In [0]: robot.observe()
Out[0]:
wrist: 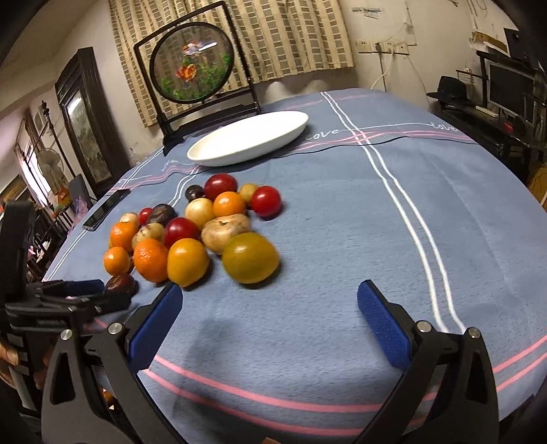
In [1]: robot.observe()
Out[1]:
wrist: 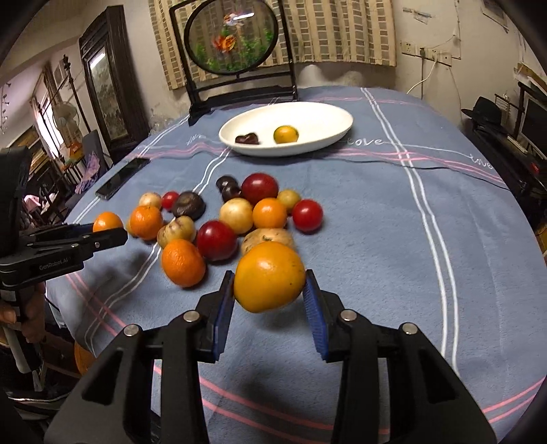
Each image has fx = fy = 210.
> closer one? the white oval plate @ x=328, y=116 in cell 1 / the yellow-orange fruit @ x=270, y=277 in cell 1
The yellow-orange fruit.
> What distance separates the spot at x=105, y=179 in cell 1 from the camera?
0.420m.
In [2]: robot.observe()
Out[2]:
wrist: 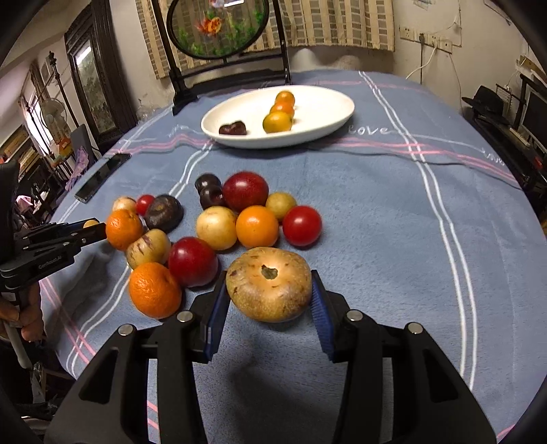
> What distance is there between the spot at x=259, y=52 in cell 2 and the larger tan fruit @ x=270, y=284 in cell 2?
1.189m.
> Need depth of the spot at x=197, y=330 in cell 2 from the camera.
0.070m.
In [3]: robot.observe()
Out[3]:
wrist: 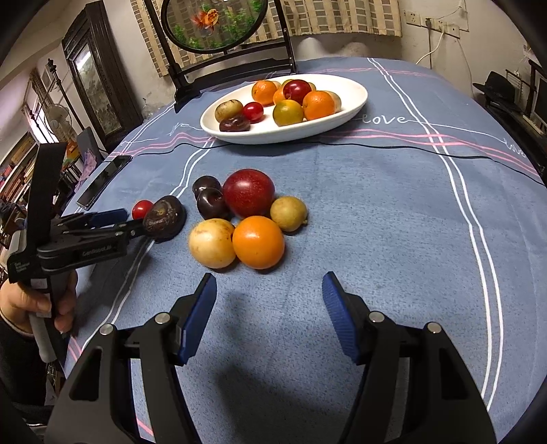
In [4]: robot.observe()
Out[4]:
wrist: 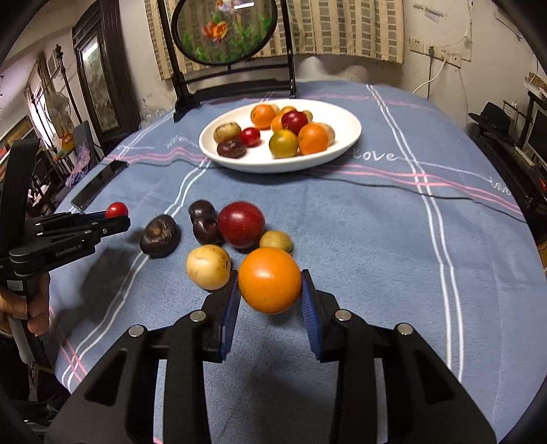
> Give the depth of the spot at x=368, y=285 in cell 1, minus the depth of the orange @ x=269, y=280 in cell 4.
0.057m.
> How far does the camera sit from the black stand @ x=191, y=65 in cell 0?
0.502m.
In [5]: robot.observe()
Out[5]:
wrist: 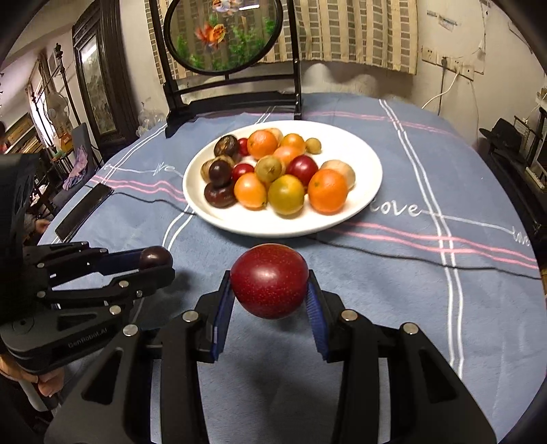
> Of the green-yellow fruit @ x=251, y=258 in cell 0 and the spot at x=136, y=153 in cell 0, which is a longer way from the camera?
The spot at x=136, y=153 in cell 0.
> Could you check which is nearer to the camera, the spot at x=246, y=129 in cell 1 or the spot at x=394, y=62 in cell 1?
The spot at x=246, y=129 in cell 1.
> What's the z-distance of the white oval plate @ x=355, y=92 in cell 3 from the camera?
0.254m.
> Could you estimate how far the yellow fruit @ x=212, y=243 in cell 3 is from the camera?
0.134m.
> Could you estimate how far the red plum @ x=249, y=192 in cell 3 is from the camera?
0.152m.
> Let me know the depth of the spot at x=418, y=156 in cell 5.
0.276m.
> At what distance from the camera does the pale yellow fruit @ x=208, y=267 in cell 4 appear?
0.149m.
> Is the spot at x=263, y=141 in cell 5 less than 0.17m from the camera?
No.
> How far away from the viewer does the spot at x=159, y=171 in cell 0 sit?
0.486m.
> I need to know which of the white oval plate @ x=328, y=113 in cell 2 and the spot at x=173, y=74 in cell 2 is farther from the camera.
The spot at x=173, y=74 in cell 2.
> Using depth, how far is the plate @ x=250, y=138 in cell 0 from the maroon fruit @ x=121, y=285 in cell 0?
0.380m.
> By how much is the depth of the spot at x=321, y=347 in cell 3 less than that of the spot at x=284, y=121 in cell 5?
0.235m.
